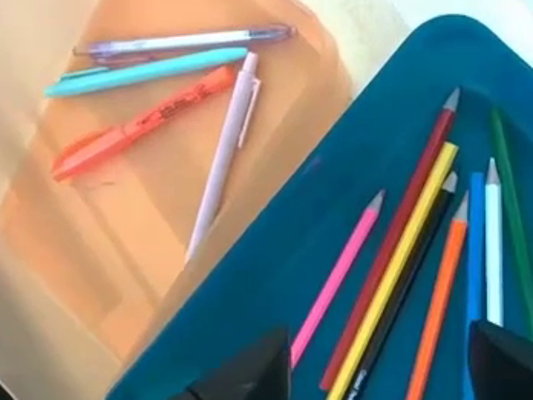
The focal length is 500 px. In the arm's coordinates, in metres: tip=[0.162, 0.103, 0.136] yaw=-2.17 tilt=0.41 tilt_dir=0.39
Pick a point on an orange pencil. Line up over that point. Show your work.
Orange pencil: pixel (458, 227)
Spot straight below the gripper: (451, 255)
Offset right in the image ~ 0.003 m
Offset up in the image ~ 0.014 m
Image right, in the arm's axes = (cos(yaw), sin(yaw)) = (cos(-2.17), sin(-2.17)) = (-0.564, -0.826)
Image up, in the arm's axes = (-sin(yaw), cos(yaw)) = (0.826, -0.564)
Move = offset right * image right + offset up * image up = 0.003 * (-0.564, -0.826) + 0.014 * (0.826, -0.564) = (0.010, -0.010) m
Target = tip + move = (0.162, 0.103) + (0.010, -0.010) = (0.172, 0.093) m
Distance to move = sqrt(0.010**2 + (-0.010)**2) = 0.014 m
Already lined up (within 0.02 m)? 0.014 < 0.02, so yes
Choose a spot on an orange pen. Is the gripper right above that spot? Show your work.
Orange pen: pixel (107, 143)
Spot straight below the gripper: (451, 255)
Offset right in the image ~ -0.209 m
Offset up in the image ~ 0.058 m
Image right, in the arm's axes = (cos(yaw), sin(yaw)) = (cos(-2.17), sin(-2.17)) = (-0.564, -0.826)
Image up, in the arm's axes = (-sin(yaw), cos(yaw)) = (0.826, -0.564)
Move = offset right * image right + offset up * image up = -0.209 * (-0.564, -0.826) + 0.058 * (0.826, -0.564) = (0.166, 0.140) m
Target = tip + move = (0.162, 0.103) + (0.166, 0.140) = (0.328, 0.243) m
Distance to move = sqrt(0.166**2 + 0.140**2) = 0.217 m
Lined up (within 0.02 m)? 0.217 >= 0.02, so no
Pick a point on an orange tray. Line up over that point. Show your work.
Orange tray: pixel (40, 259)
Spot straight below the gripper: (451, 255)
Offset right in the image ~ -0.278 m
Offset up in the image ~ -0.019 m
Image right, in the arm's axes = (cos(yaw), sin(yaw)) = (cos(-2.17), sin(-2.17)) = (-0.564, -0.826)
Image up, in the arm's axes = (-sin(yaw), cos(yaw)) = (0.826, -0.564)
Move = offset right * image right + offset up * image up = -0.278 * (-0.564, -0.826) + (-0.019) * (0.826, -0.564) = (0.141, 0.240) m
Target = tip + move = (0.162, 0.103) + (0.141, 0.240) = (0.303, 0.343) m
Distance to move = sqrt(0.141**2 + 0.240**2) = 0.278 m
Already lined up (within 0.02 m)? 0.278 >= 0.02, so no
